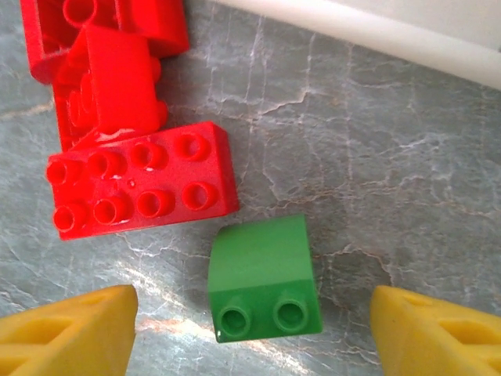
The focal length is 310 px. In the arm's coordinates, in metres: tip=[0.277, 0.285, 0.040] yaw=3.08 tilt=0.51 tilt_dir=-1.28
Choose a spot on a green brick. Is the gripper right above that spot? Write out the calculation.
Green brick: at (262, 278)
Where the gripper would land: (254, 300)
Error right in the picture ~ 0.003 m
Error up in the picture ~ 0.008 m
Picture right, in the arm's axes = (cos(yaw), sin(yaw)) = (cos(3.08), sin(3.08)) = (-0.998, 0.062)
Picture up, in the arm's axes = (-sin(yaw), cos(yaw)) = (-0.062, -0.998)
Move = error right * picture right + error up * picture up = 0.003 * (-0.998, 0.062) + 0.008 * (-0.062, -0.998) = (-0.003, -0.008) m
Goal = tip + move = (0.277, 0.285) + (-0.003, -0.008) = (0.274, 0.277) m
Distance to move = sqrt((-0.003)**2 + (-0.008)**2) = 0.009 m
Lined up (within 0.02 m)? 0.009 < 0.02, so yes
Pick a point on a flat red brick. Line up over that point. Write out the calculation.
Flat red brick: at (142, 188)
Where the gripper would land: (254, 300)
Error right in the picture ~ -0.039 m
Error up in the picture ~ 0.035 m
Picture right, in the arm's axes = (cos(yaw), sin(yaw)) = (cos(3.08), sin(3.08)) = (-0.998, 0.062)
Picture up, in the arm's axes = (-sin(yaw), cos(yaw)) = (-0.062, -0.998)
Move = error right * picture right + error up * picture up = -0.039 * (-0.998, 0.062) + 0.035 * (-0.062, -0.998) = (0.037, -0.037) m
Goal = tip + move = (0.277, 0.285) + (0.037, -0.037) = (0.314, 0.248) m
Distance to move = sqrt(0.037**2 + (-0.037)**2) = 0.052 m
Lined up before moving (within 0.02 m)? 0.052 >= 0.02, so no
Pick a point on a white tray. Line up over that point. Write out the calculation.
White tray: at (391, 40)
Where the gripper would land: (254, 300)
Error right in the picture ~ 0.040 m
Error up in the picture ~ 0.074 m
Picture right, in the arm's axes = (cos(yaw), sin(yaw)) = (cos(3.08), sin(3.08)) = (-0.998, 0.062)
Picture up, in the arm's axes = (-sin(yaw), cos(yaw)) = (-0.062, -0.998)
Move = error right * picture right + error up * picture up = 0.040 * (-0.998, 0.062) + 0.074 * (-0.062, -0.998) = (-0.045, -0.071) m
Goal = tip + move = (0.277, 0.285) + (-0.045, -0.071) = (0.232, 0.214) m
Distance to move = sqrt((-0.045)**2 + (-0.071)**2) = 0.084 m
Lined up before moving (within 0.02 m)? 0.084 >= 0.02, so no
